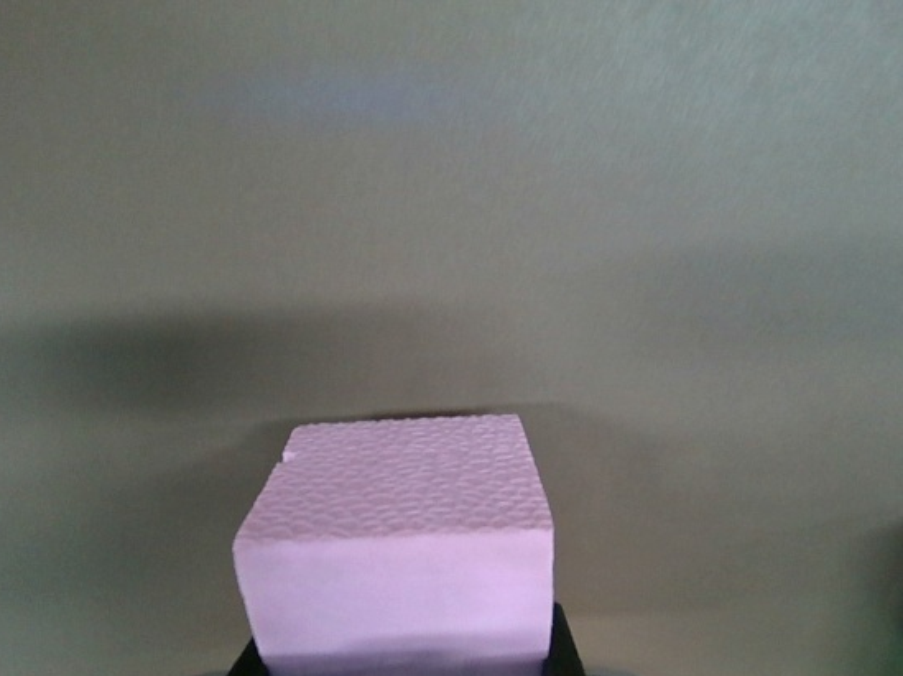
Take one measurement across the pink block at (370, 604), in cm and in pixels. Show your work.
Real size ≈ 5.6 cm
Opposite edges: (247, 611), (551, 594)
Apparent size = √((551 - 247)² + (611 - 594)²) = 304 px
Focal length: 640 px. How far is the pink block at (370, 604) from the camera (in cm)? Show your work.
Depth = focal length × real size / apparent size = 640 × 5.6 / 304 = 11.8 cm
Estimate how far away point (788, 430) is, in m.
0.197
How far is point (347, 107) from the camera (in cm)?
17.1
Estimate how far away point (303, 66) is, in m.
0.168
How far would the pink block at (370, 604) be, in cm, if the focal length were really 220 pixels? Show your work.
Depth = focal length × real size / apparent size = 220 × 5.6 / 304 = 4.1 cm
